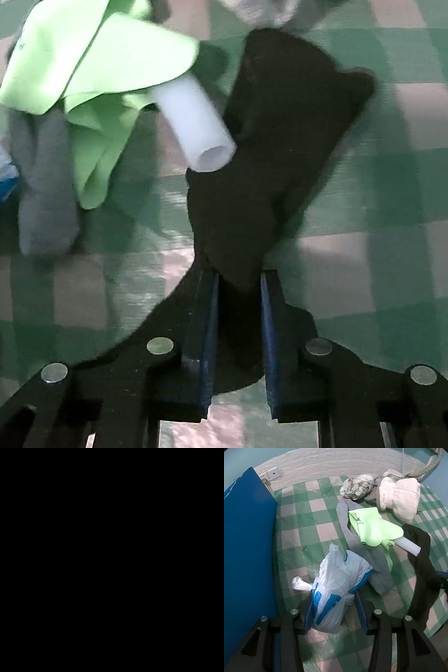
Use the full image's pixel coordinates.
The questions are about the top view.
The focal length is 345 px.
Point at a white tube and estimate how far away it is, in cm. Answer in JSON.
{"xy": [198, 130], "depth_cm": 13.6}
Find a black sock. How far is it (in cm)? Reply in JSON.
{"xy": [276, 147], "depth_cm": 13.9}
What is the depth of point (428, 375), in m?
0.063
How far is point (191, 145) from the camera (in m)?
0.136
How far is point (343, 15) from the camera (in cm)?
16.1
